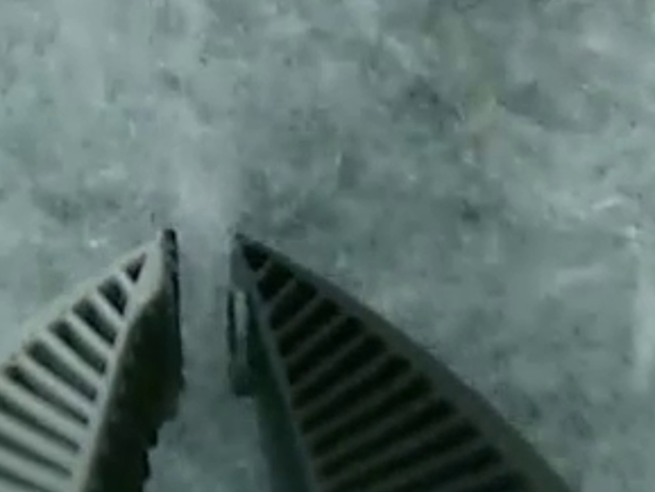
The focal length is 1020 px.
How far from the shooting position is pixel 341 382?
10.8cm

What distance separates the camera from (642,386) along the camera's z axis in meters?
0.159

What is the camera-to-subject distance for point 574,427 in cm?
15.8

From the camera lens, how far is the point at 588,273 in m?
0.163

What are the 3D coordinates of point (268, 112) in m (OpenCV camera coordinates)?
(-0.010, -0.022, 0.168)

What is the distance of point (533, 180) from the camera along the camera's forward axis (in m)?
0.166

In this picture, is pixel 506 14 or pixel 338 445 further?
pixel 506 14

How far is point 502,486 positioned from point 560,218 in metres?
0.080

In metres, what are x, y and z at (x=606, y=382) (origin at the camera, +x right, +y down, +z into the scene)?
(0.042, 0.020, 0.159)

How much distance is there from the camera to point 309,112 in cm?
16.8

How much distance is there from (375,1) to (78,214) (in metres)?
0.062

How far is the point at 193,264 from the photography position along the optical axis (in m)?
0.162

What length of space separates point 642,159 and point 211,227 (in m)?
0.070

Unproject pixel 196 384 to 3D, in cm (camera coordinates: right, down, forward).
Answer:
(-2.0, 2.1, 15.9)

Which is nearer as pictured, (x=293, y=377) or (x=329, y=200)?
(x=293, y=377)

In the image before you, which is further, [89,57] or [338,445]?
[89,57]

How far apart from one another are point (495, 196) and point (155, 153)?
5.6 cm

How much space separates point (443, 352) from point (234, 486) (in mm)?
37

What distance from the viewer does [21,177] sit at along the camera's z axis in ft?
0.542

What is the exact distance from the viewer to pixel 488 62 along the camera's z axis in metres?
0.171

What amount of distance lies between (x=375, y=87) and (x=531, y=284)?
4.1 cm
